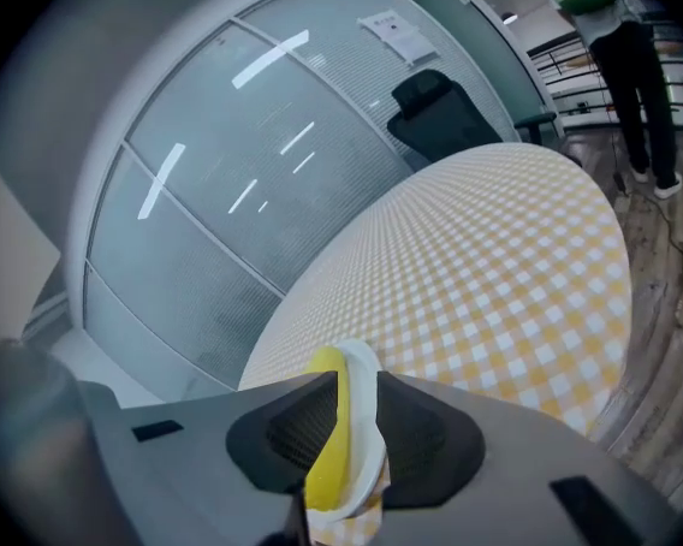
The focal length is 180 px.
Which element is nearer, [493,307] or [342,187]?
[493,307]

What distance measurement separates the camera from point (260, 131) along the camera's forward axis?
814 mm

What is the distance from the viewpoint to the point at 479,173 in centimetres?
26.7

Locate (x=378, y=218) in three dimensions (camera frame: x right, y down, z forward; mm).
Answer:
(116, -177, 568)

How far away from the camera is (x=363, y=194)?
3.229 ft

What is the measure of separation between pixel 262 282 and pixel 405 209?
0.935 meters

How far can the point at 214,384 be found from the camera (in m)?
1.306

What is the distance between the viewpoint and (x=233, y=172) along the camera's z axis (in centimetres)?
86.5

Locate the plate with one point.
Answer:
[364,457]

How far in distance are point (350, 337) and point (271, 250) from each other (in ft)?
3.020

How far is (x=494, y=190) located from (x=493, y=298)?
0.629ft

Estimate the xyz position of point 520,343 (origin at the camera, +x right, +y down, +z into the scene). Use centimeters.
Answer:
(11.4, 4.4, 8.0)

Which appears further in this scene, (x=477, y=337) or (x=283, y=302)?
(x=283, y=302)

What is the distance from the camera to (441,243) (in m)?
0.222

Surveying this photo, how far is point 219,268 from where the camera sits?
1.016m

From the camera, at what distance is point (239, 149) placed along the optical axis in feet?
2.725

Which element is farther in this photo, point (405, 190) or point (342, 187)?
point (342, 187)

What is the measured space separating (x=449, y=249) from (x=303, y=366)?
0.901ft
